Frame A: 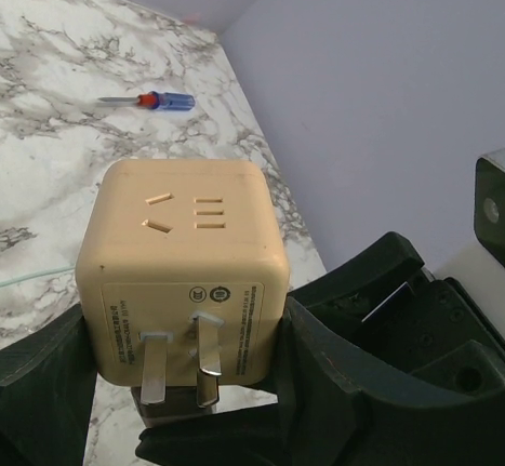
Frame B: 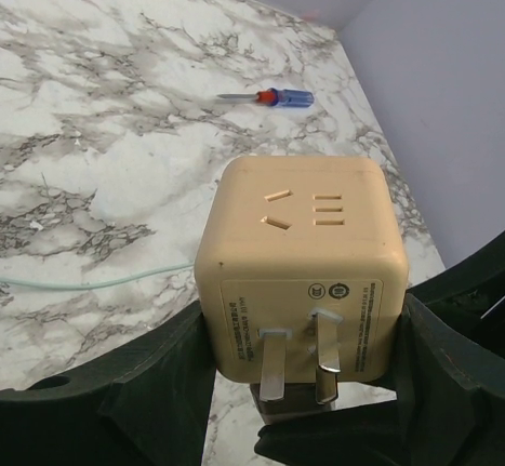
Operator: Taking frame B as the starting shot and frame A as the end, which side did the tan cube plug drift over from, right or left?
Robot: Right
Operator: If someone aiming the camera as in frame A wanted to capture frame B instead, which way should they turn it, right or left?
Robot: Left
